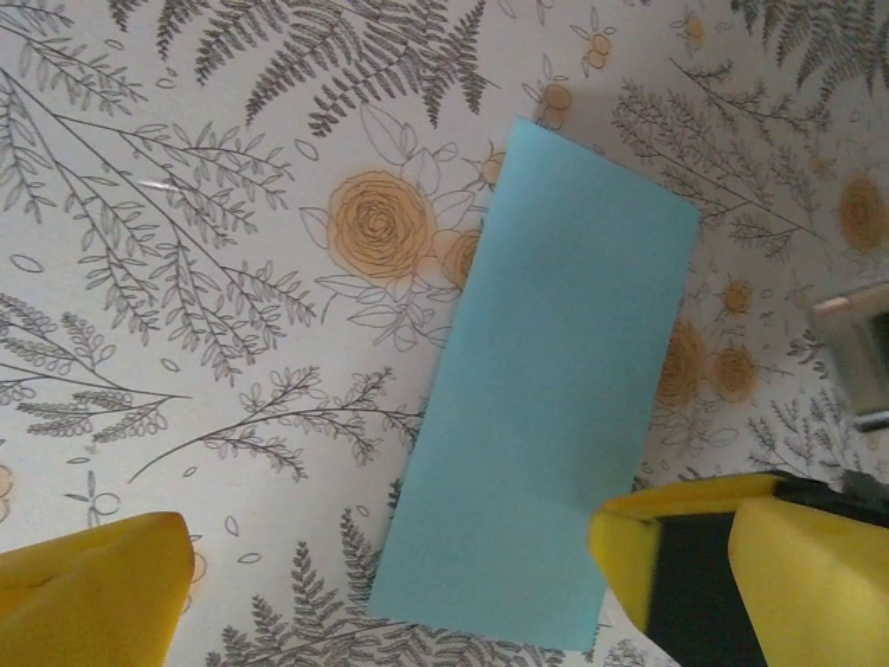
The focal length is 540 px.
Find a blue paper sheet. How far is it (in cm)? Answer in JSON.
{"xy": [532, 437], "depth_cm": 21.1}
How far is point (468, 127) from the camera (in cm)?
21.2
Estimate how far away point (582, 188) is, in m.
0.225
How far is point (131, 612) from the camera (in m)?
0.079
